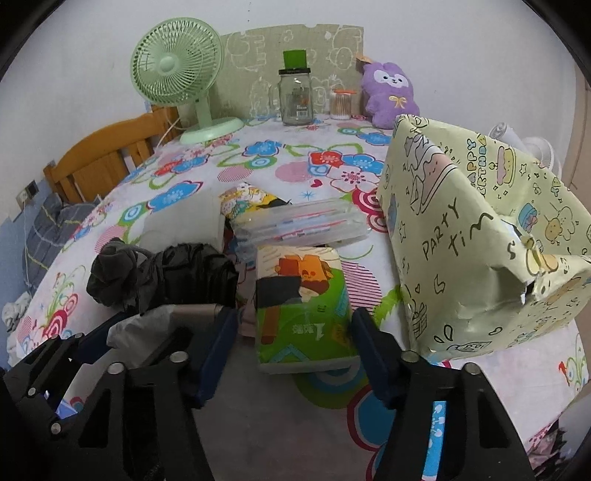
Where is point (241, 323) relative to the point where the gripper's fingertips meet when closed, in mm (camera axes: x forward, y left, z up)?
(13, 36, -10)

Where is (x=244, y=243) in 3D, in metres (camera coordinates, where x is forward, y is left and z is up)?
(0.169, 0.037, 0.008)

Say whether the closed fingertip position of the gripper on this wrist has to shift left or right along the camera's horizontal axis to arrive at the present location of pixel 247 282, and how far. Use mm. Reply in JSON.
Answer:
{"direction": "left", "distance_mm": 36}

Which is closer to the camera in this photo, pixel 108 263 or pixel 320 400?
pixel 320 400

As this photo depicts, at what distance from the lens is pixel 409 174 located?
0.12m

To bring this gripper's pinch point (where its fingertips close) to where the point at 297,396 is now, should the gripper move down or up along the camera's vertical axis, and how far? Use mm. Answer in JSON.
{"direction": "down", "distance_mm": 43}

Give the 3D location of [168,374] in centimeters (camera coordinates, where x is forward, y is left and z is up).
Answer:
(6.1, 4.3, -4.1)

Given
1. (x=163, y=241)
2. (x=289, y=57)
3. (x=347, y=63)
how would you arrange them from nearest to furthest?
(x=163, y=241) → (x=289, y=57) → (x=347, y=63)

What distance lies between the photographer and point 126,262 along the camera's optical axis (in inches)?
5.83

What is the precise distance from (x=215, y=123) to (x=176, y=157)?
0.17 meters

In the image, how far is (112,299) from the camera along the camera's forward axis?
14.5 cm

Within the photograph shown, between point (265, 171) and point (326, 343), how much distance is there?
0.840 ft

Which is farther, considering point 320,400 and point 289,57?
point 289,57

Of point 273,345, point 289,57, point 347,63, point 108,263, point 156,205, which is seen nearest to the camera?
point 273,345

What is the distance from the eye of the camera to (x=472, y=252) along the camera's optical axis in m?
0.06

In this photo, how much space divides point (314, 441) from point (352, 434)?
0.82 inches

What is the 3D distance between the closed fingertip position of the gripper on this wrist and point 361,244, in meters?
0.09

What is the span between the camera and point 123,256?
14.8 centimetres

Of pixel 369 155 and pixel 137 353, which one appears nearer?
pixel 137 353

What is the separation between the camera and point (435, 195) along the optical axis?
8.9 centimetres

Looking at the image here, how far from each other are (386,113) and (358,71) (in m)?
0.19

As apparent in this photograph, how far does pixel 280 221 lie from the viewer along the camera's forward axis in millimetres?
169

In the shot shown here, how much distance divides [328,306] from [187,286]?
82mm

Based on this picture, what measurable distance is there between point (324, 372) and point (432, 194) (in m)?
0.11

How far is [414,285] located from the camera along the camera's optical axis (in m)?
0.12

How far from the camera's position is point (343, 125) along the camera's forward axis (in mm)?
453

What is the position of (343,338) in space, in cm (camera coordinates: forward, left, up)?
(10.6, -2.5, -4.2)
